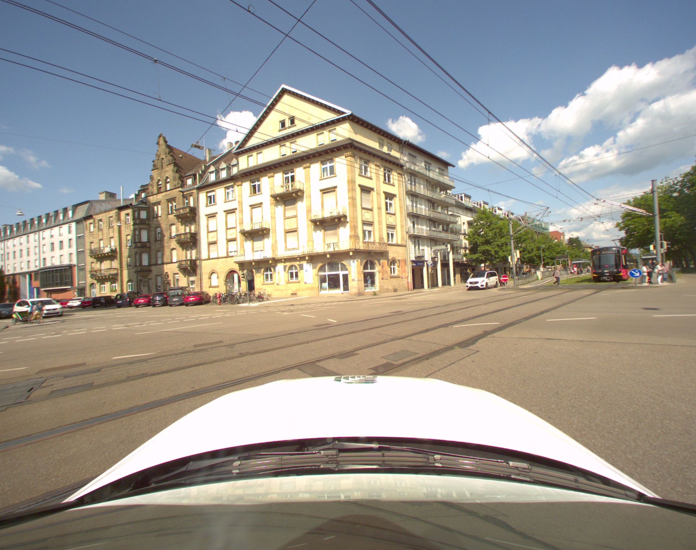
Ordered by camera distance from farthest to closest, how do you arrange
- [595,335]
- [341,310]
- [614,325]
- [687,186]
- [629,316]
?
[687,186]
[341,310]
[629,316]
[614,325]
[595,335]

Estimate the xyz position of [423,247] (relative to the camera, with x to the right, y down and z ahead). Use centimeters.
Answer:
(1017, -362, 3555)

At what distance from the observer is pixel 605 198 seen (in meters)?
21.5

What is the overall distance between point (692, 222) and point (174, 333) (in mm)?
75493

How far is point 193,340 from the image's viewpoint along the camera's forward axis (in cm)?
797

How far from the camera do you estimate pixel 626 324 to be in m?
6.73

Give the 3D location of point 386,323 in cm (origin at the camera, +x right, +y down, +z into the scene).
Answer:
(133, 164, 908)

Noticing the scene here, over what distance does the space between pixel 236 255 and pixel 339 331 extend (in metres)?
29.3

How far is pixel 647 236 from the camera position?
58311 mm

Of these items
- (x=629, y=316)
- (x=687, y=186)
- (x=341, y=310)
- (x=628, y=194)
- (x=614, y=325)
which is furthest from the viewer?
(x=687, y=186)

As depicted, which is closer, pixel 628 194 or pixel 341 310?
pixel 341 310

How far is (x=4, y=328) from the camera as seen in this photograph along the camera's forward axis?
17340 millimetres

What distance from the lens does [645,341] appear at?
204 inches

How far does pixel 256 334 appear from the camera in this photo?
27.2 ft

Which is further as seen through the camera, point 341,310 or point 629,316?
point 341,310

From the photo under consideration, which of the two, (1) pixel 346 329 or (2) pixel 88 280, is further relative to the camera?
(2) pixel 88 280

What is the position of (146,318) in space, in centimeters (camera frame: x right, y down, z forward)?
(-1346, 285, 1797)

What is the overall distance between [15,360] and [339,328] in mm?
8280

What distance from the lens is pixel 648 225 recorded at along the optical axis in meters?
54.4

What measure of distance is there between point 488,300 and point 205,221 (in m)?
35.6

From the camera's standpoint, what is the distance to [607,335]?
577 cm

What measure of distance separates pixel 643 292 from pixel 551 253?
74.3 m

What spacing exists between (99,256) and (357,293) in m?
46.0
